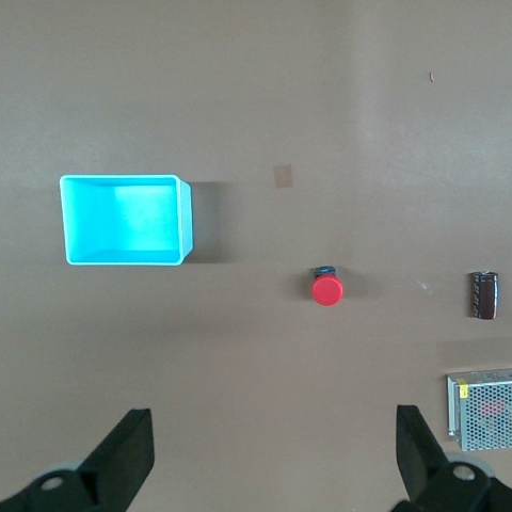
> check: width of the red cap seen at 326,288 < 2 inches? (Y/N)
Y
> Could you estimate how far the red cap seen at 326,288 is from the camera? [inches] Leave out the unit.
19.7
